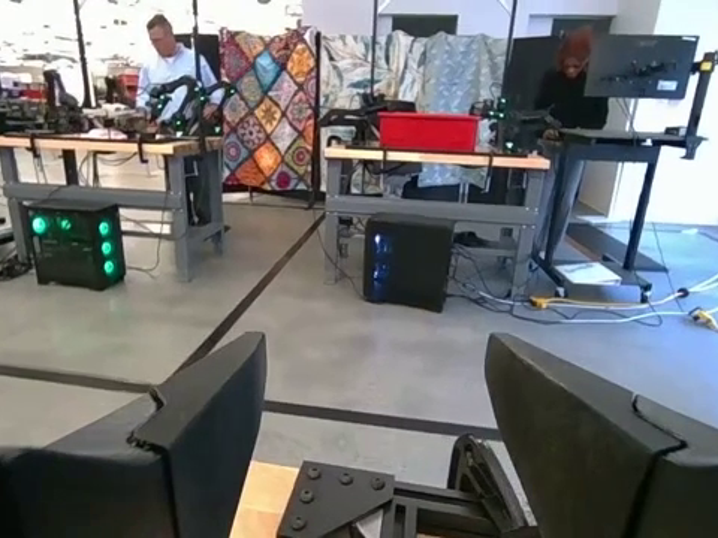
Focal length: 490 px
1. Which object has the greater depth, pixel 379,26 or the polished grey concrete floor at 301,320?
It would be pixel 379,26.
